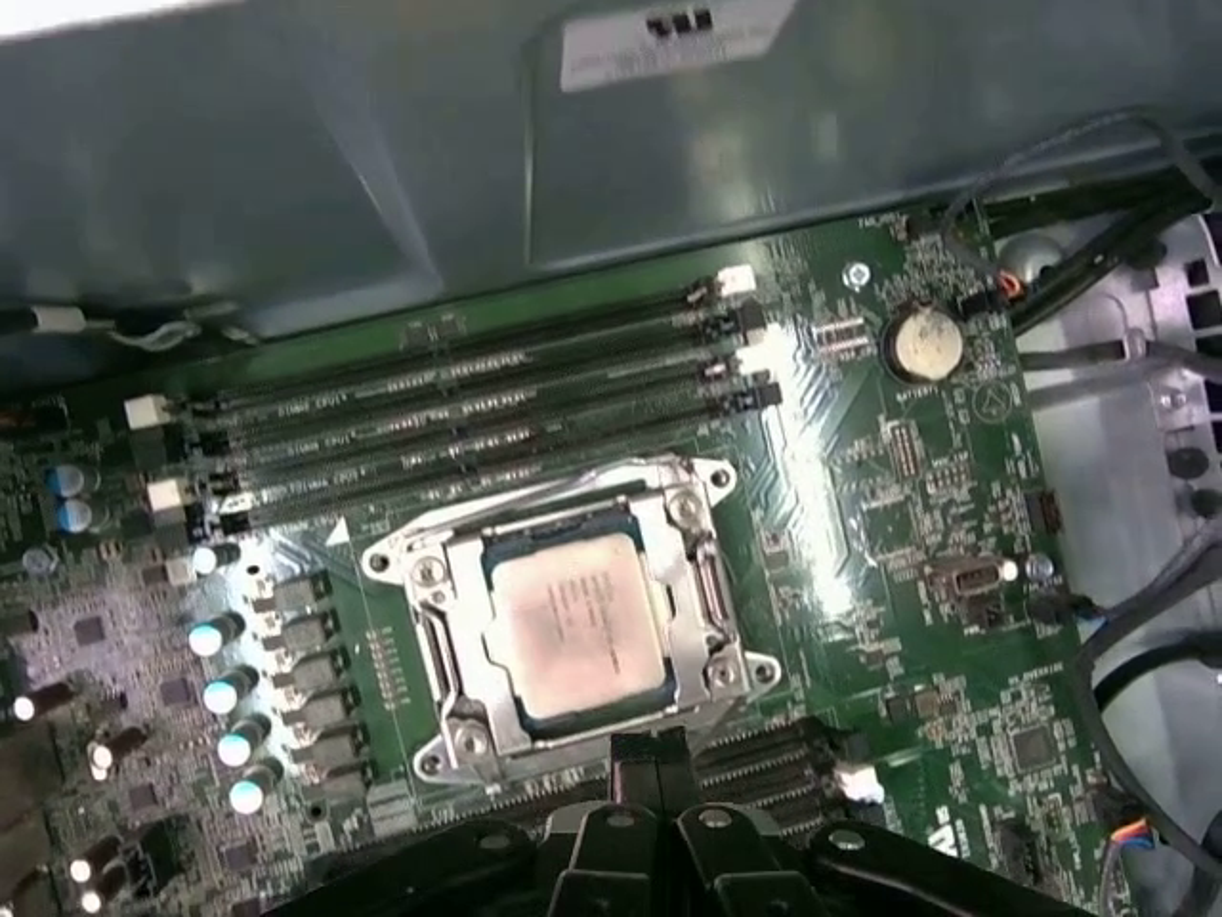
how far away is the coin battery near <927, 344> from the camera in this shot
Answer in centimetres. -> 21.1 cm.
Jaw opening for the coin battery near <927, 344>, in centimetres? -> 2.3 cm.
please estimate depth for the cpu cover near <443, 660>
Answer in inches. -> 7.8 in.
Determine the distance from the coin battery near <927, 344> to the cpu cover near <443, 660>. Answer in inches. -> 6.2 in.
